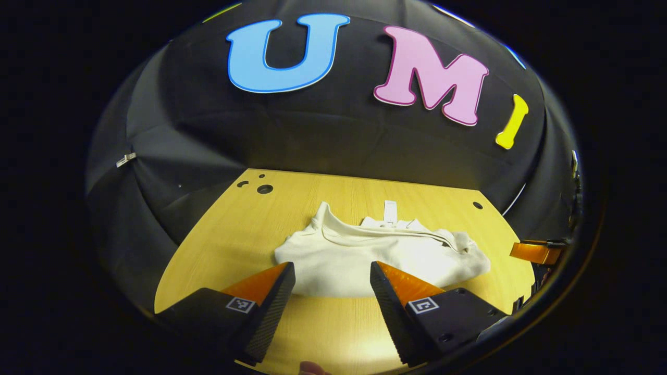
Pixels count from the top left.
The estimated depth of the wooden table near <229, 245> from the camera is 12.9 in.
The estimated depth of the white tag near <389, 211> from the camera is 18.4 in.
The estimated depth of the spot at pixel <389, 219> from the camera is 17.2 in.
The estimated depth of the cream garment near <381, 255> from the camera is 11.7 in.
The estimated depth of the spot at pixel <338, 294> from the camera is 9.4 in.
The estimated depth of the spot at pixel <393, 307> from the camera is 2.9 in.
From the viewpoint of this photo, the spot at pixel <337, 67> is 12.0 in away.
